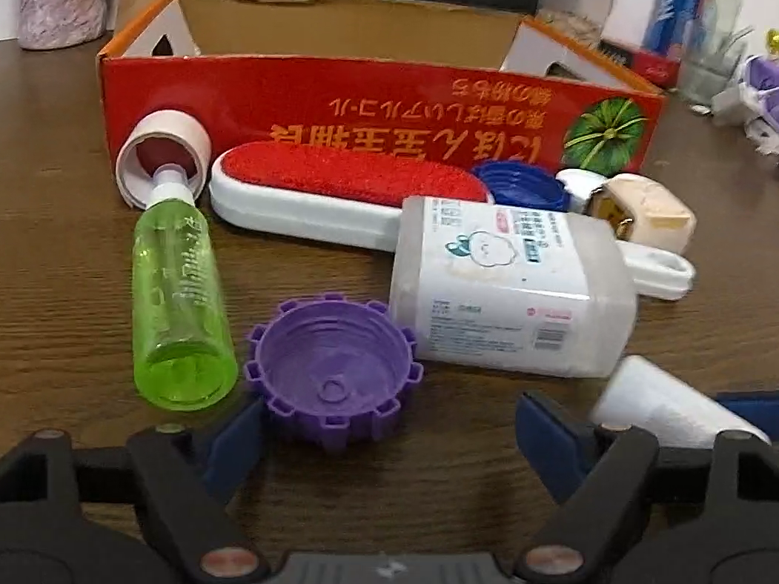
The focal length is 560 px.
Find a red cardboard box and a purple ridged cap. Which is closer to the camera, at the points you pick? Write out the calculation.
Red cardboard box: at (460, 86), depth ≈ 27.9 cm
Purple ridged cap: at (332, 367), depth ≈ 16.5 cm
Comparison: 16.5 < 27.9
Closer to the camera: purple ridged cap
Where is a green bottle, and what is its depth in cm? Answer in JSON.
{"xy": [184, 357], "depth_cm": 15.2}
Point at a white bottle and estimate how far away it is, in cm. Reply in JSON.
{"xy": [497, 287], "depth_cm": 17.3}
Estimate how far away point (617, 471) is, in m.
0.083
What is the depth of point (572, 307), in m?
0.171
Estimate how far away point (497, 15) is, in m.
0.479
